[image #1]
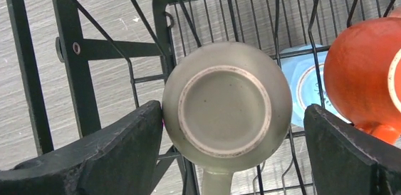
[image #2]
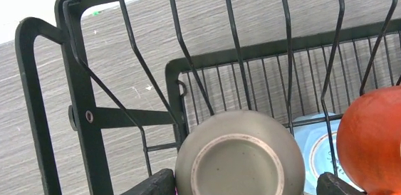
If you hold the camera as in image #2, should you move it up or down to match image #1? down
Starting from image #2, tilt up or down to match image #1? down
